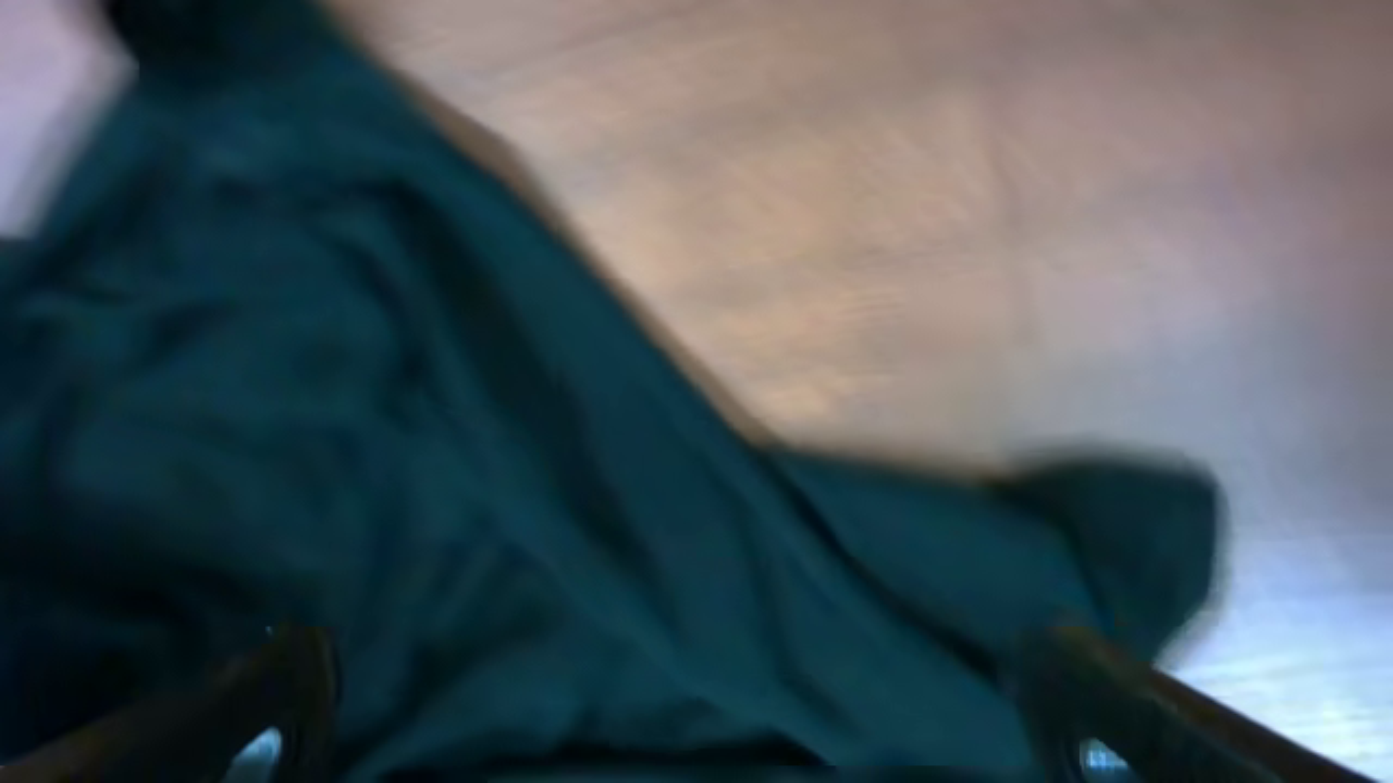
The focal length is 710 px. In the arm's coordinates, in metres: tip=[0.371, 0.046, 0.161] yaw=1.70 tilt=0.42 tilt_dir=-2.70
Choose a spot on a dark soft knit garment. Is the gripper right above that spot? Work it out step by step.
Dark soft knit garment: pixel (360, 433)
Spot straight below the gripper: (753, 467)
Offset right in the picture: about -0.162 m
Offset up in the picture: about 0.009 m
Picture right, in the arm's axes = (cos(yaw), sin(yaw)) = (cos(1.70), sin(1.70)) = (-0.129, 0.992)
Picture up, in the arm's axes = (-sin(yaw), cos(yaw)) = (-0.992, -0.129)
Move = offset right * picture right + offset up * picture up = -0.162 * (-0.129, 0.992) + 0.009 * (-0.992, -0.129) = (0.012, -0.162) m
Goal = tip + move = (0.371, 0.046) + (0.012, -0.162) = (0.383, -0.116) m
Distance to move = sqrt(0.012^2 + (-0.162)^2) = 0.162 m
Lined up (within 0.02 m)? 0.162 >= 0.02, so no
